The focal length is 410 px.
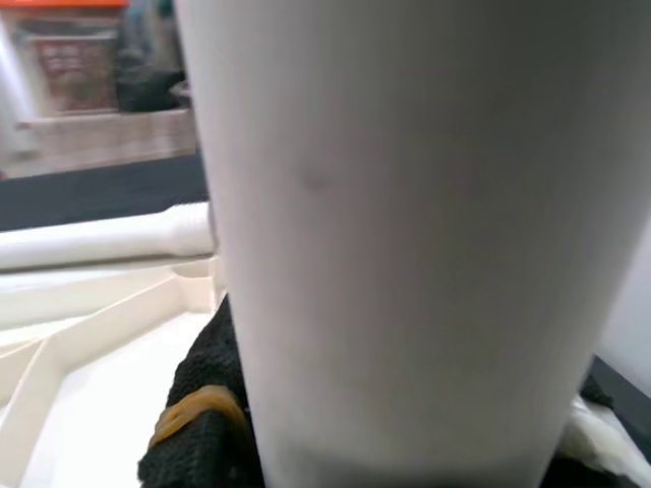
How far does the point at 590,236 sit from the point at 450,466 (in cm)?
4.2

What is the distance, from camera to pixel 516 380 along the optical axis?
58 mm

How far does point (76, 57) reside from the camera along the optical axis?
0.942m

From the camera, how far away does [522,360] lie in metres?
0.056

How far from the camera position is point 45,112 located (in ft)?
3.271

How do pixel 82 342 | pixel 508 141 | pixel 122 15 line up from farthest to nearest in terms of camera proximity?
pixel 122 15 → pixel 82 342 → pixel 508 141

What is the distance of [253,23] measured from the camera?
0.042 m

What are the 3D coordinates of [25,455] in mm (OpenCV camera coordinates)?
(-137, 100, 188)

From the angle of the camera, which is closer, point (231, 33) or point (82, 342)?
point (231, 33)

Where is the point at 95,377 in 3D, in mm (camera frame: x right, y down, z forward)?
(-131, 79, 232)

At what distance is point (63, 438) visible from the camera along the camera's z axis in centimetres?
19.8

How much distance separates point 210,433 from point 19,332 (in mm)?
270

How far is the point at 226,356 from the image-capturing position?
0.235ft

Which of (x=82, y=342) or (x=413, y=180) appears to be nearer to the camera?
(x=413, y=180)

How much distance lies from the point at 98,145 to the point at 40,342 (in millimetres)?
940

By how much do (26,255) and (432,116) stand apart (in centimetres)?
34.7

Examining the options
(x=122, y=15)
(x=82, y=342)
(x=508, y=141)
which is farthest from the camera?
(x=122, y=15)

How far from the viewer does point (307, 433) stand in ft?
0.213

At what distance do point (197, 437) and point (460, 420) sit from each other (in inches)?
1.57

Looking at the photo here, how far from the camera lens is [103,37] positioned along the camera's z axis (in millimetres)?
931

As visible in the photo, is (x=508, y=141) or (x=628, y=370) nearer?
(x=508, y=141)

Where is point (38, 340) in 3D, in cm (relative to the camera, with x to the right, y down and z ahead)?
(-16.2, 5.7, 23.0)

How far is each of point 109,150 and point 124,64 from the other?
21.4cm
